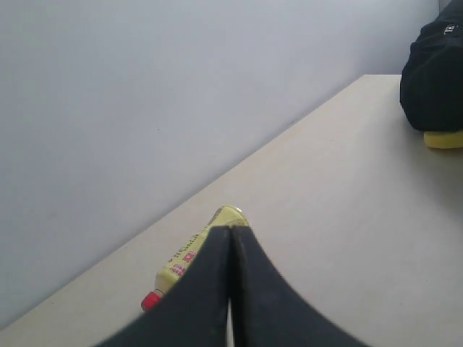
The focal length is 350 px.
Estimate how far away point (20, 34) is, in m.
0.537
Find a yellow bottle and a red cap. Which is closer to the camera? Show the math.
Yellow bottle: at (228, 216), depth ≈ 56.1 cm
Red cap: at (152, 296), depth ≈ 47.9 cm
Depths: 47.9 < 56.1
Closer to the camera: red cap
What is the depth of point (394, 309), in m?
0.405
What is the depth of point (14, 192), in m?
0.575
